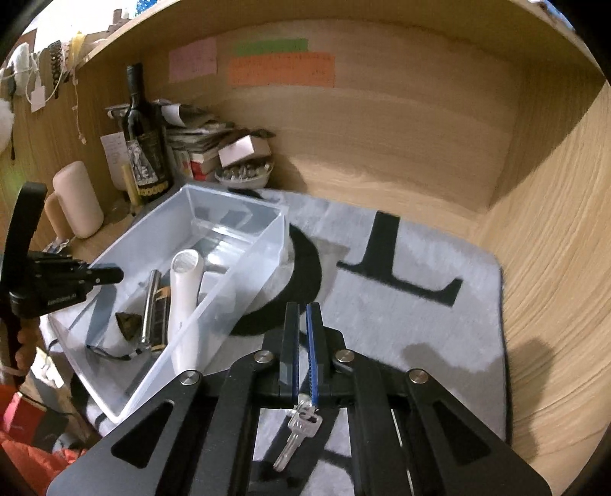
**Where along the depth axis is the spot at [162, 329], counting from the camera? (in inches)**
Approx. 7.9 in

**Which one is more in the foreground, the spot at [272, 153] or the spot at [414, 433]?**
The spot at [414, 433]

**How far away does the spot at [359, 57] sit from the point where this was shot? (in inches)**
Approx. 10.4 in

**From where this photo was taken, how far away is the spot at [466, 108]? (in inches)**
Approx. 9.6 in

**distance from camera to the spot at [484, 300]? (in inches)**
Approx. 9.4 in

**How far is the spot at [348, 251] from me, looking through this camera? (in inches)**
Approx. 12.4 in

